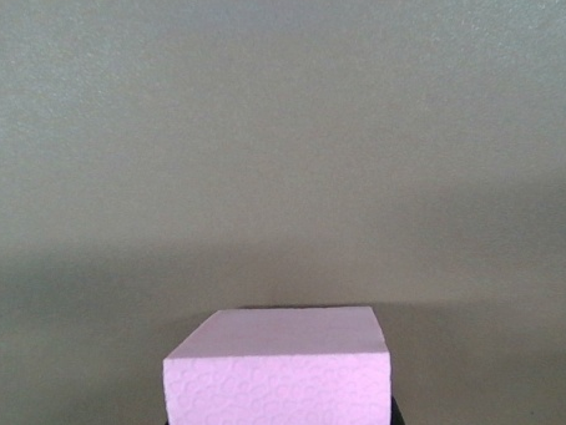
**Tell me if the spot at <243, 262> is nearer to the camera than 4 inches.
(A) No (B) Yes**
A

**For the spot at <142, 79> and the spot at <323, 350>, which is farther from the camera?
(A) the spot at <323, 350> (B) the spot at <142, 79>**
B

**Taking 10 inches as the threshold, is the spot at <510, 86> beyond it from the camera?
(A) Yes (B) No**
B

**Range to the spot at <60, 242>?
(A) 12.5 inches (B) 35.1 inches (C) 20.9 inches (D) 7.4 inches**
D

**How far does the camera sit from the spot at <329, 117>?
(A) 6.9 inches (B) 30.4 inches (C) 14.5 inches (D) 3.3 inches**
A

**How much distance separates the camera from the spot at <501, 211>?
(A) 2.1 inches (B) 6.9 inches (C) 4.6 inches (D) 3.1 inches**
B

